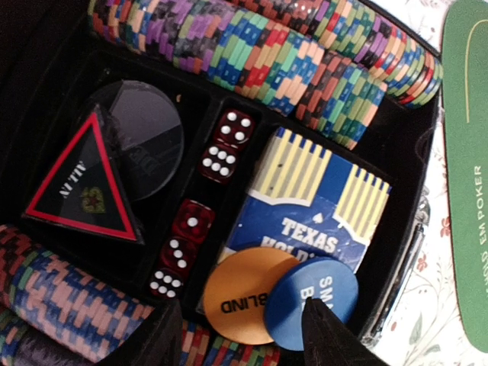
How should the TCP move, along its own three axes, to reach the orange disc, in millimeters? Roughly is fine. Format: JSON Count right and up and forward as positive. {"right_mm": -1, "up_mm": 3, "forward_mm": 12}
